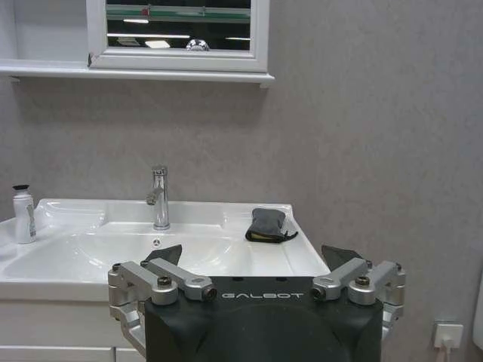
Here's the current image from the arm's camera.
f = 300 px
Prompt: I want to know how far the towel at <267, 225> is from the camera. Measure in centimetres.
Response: Around 81.1 cm.

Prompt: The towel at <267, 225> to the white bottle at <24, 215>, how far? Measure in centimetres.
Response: That's roughly 61.7 cm.

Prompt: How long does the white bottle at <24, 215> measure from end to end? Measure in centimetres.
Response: I'd put the white bottle at <24, 215> at 14.8 cm.

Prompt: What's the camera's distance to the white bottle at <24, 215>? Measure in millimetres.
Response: Roughly 725 mm from the viewpoint.

